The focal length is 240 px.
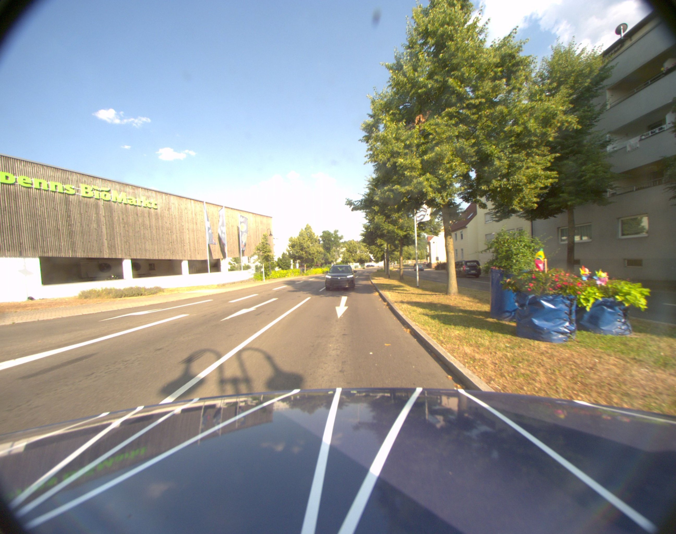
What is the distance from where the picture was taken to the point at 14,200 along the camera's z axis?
13498mm

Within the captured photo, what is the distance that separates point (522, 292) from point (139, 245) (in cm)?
2448

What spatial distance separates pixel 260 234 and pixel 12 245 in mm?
20661

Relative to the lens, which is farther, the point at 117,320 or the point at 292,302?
the point at 292,302

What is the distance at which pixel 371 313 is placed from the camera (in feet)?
26.5

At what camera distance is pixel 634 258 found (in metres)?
14.1

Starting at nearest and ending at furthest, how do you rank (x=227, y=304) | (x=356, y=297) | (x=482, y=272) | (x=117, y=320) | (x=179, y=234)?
(x=482, y=272), (x=117, y=320), (x=227, y=304), (x=356, y=297), (x=179, y=234)

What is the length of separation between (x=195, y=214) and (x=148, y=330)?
20458mm

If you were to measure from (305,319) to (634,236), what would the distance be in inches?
793

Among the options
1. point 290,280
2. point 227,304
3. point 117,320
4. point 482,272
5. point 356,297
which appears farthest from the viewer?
point 290,280

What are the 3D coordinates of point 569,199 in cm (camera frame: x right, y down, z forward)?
(1212, -369, 1252)

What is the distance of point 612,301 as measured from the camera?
162 inches

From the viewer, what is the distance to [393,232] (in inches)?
731

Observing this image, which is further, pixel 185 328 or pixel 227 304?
pixel 227 304

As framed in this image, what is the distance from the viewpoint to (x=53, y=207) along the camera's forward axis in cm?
1488

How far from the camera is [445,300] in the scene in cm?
907

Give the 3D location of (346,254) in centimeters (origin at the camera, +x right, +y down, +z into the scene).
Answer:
(235, -476, 7433)

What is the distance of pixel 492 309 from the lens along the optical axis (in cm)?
545

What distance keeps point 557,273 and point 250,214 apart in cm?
3217

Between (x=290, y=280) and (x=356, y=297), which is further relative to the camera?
(x=290, y=280)

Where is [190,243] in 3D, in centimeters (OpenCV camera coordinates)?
(-1441, -249, 2301)

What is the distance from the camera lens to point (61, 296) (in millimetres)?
15155

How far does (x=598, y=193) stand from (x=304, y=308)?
1803 centimetres
